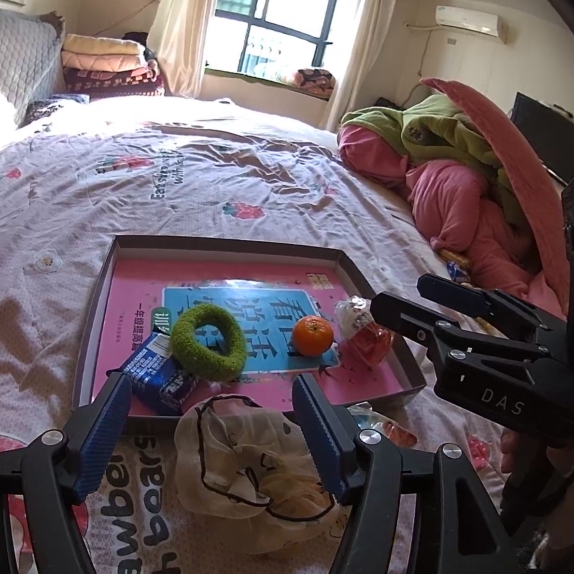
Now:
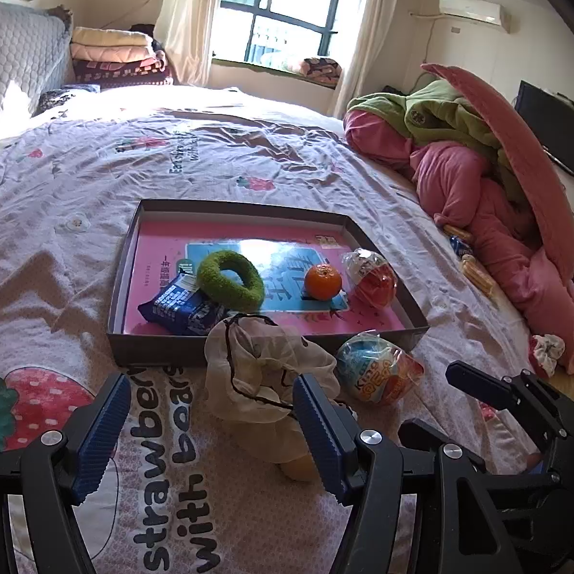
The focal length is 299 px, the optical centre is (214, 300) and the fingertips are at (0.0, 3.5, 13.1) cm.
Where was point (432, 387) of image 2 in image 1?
[425, 448]
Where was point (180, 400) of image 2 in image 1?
[151, 482]
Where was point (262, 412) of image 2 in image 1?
[236, 508]
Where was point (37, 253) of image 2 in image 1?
[3, 300]
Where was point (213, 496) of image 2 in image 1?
[187, 573]
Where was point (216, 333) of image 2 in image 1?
[186, 423]
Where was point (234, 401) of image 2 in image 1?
[205, 498]
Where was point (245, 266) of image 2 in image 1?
[226, 322]
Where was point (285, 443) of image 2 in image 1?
[260, 537]
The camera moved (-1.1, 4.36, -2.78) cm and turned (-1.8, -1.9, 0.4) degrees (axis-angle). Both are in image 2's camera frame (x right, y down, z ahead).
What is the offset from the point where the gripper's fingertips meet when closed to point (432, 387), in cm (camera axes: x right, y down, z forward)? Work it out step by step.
In image 1: (425, 448)
Lens distortion: too large to triangulate
Estimated depth ≈ 23.1 cm
Right of the camera ≈ 21.8 cm
Down from the camera ≈ 8.7 cm
Offset = (right, down, depth) − fingertips = (21.8, 8.7, 23.1) − (0.0, 3.5, 13.1) = (21.8, 5.2, 10.0) cm
Between the fingers? no
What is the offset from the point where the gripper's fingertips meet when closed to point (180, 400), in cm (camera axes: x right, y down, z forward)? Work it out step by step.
In image 1: (151, 482)
Lens distortion: too large to triangulate
Estimated depth ≈ 19.6 cm
Right of the camera ≈ -2.4 cm
Down from the camera ≈ 6.9 cm
Offset = (right, down, depth) − fingertips = (-2.4, 6.9, 19.6) − (0.0, 3.5, 13.1) = (-2.4, 3.4, 6.5) cm
Between the fingers? no
